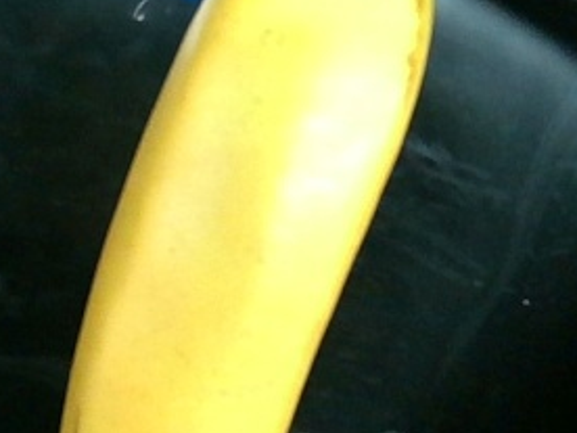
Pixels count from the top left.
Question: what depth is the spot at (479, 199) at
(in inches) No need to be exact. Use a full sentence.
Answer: Seen from the camera, the spot at (479, 199) lies at a depth of 7 inches.

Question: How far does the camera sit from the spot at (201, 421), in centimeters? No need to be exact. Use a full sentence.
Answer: The depth of the spot at (201, 421) is 11 centimeters.

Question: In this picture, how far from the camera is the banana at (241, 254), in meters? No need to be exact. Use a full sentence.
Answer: The camera is separated from the banana at (241, 254) by 0.11 meters.

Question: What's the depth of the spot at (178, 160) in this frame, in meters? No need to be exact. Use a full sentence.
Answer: Looking through the camera, the spot at (178, 160) is about 0.11 meters away.

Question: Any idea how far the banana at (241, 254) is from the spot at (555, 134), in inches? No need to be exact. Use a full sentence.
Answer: The real-world distance between the banana at (241, 254) and the spot at (555, 134) is approximately 4 inches.

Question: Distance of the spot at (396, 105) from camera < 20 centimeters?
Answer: yes

